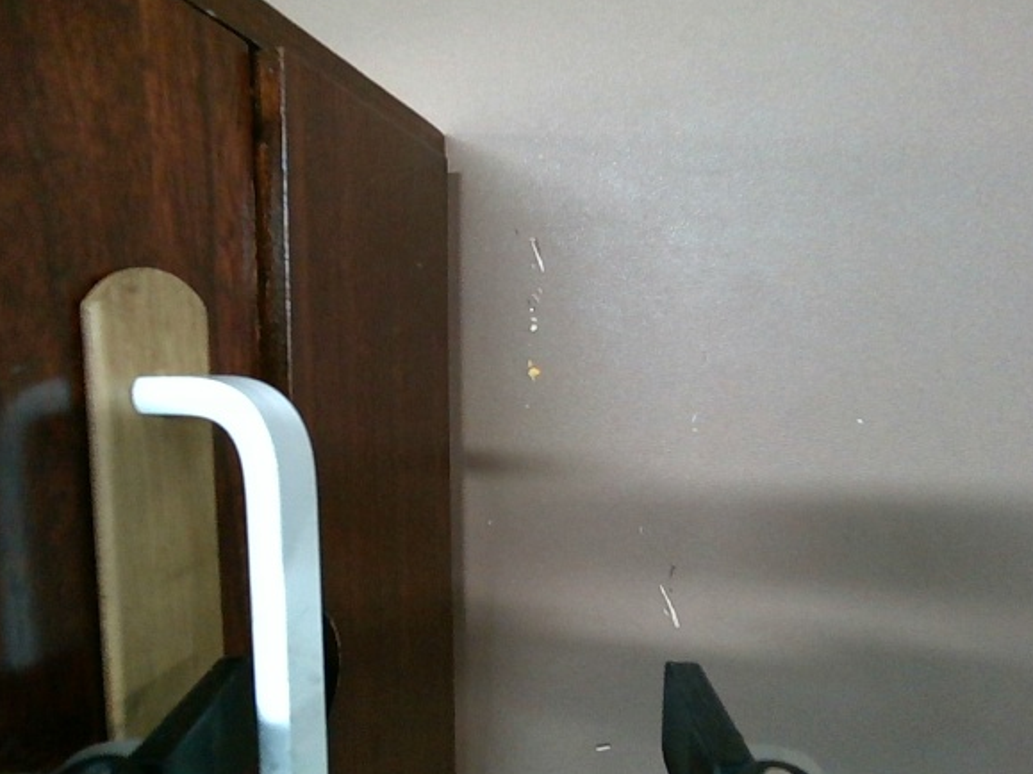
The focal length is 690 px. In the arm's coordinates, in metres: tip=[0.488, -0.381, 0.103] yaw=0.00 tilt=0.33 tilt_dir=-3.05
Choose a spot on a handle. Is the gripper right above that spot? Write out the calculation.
Handle: pixel (268, 434)
Spot straight below the gripper: (572, 541)
Error right in the picture ≈ -0.018 m
Error up in the picture ≈ 0.064 m
Picture right, in the arm's axes = (cos(yaw), sin(yaw)) = (cos(0.00), sin(0.00)) = (1.000, 0.000)
Picture up, in the arm's axes = (-sin(yaw), cos(yaw)) = (0.000, 1.000)
Move = error right · picture right + error up · picture up = -0.018 · (1.000, 0.000) + 0.064 · (0.000, 1.000) = (-0.018, 0.064) m
Goal = tip + move = (0.488, -0.381) + (-0.018, 0.064) = (0.470, -0.317) m
Distance to move = √((-0.018)² + 0.064²) = 0.066 m
Lined up (within 0.02 m)? 0.066 ≥ 0.02, so no
